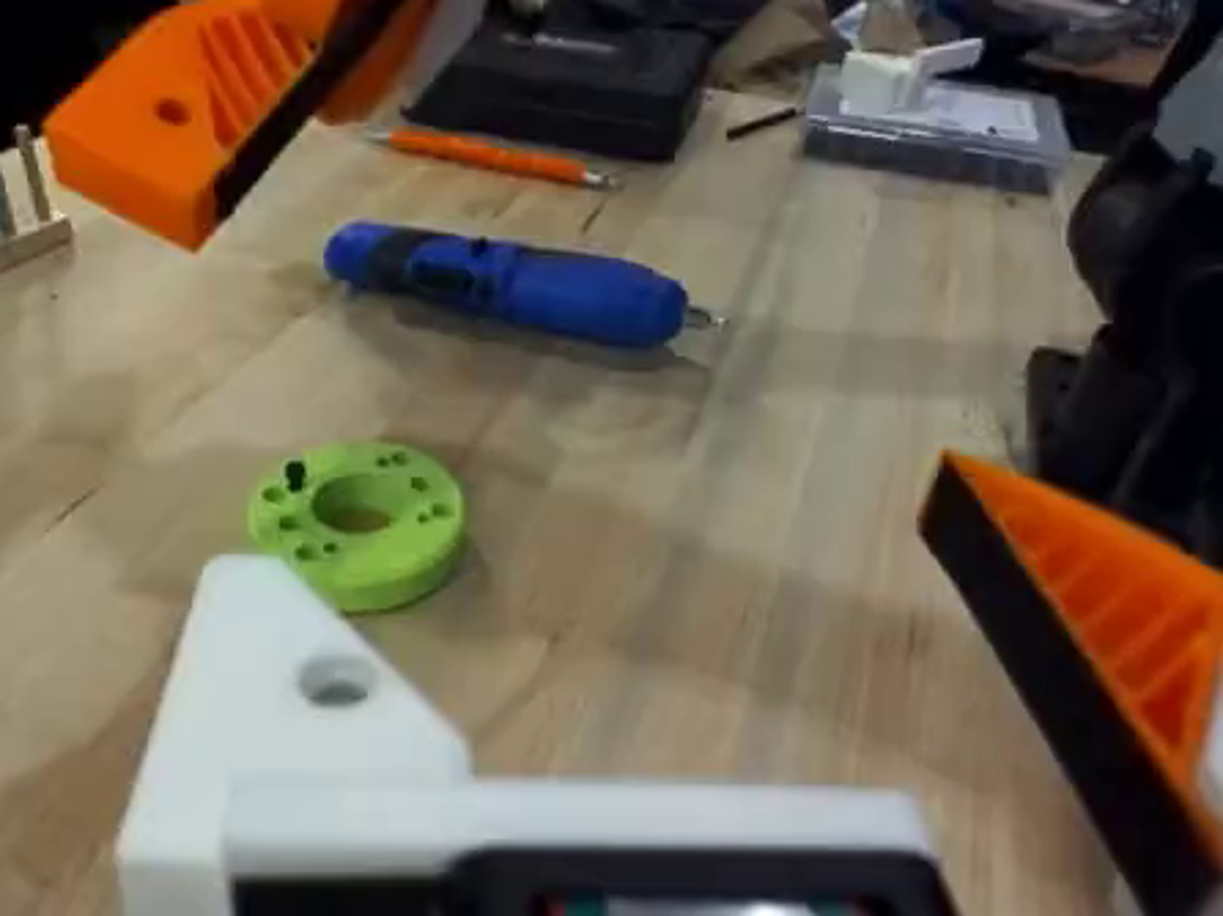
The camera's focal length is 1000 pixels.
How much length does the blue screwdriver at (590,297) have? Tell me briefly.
It's 9.0 inches long.
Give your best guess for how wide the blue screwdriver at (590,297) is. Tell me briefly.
Best guess: 1.7 inches.
